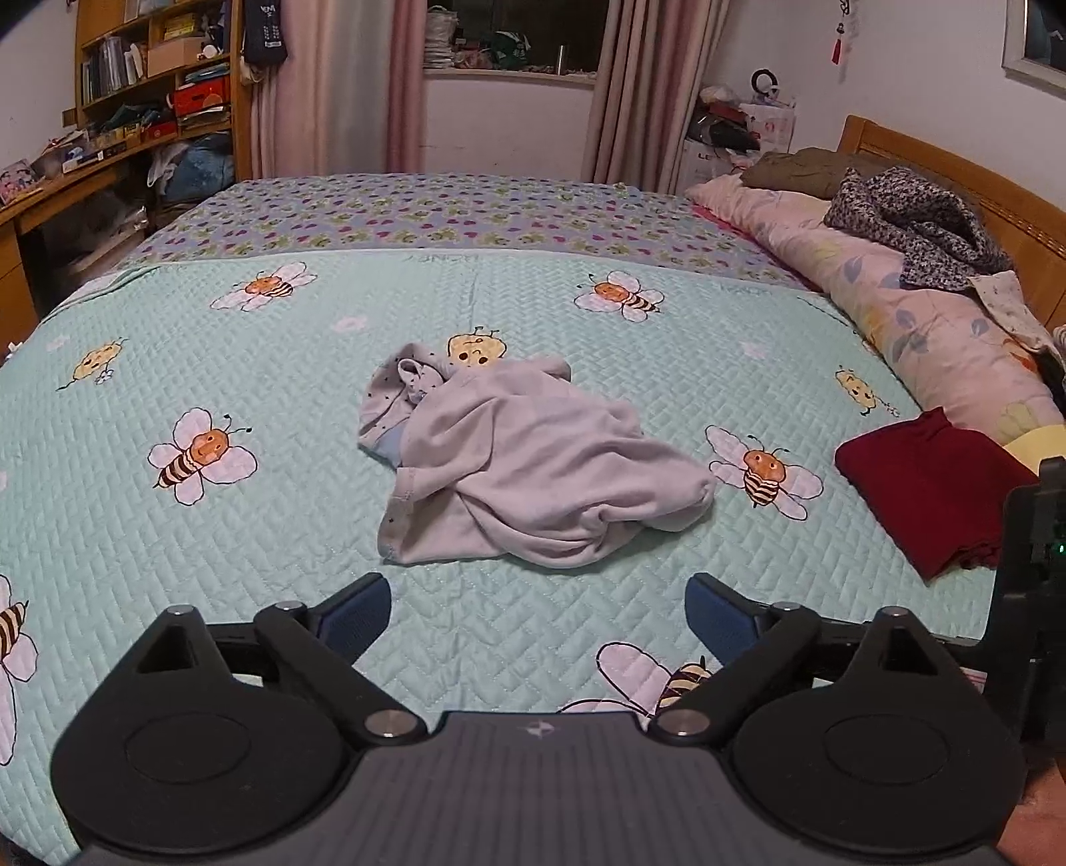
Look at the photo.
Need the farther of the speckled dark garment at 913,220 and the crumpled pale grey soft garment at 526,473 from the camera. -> the speckled dark garment
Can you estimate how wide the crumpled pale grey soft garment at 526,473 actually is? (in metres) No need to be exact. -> 0.31 metres
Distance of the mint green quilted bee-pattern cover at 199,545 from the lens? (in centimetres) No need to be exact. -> 34 centimetres
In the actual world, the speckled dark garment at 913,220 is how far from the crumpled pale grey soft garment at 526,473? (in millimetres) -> 1040 millimetres
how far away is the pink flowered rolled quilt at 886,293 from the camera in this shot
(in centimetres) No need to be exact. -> 72 centimetres
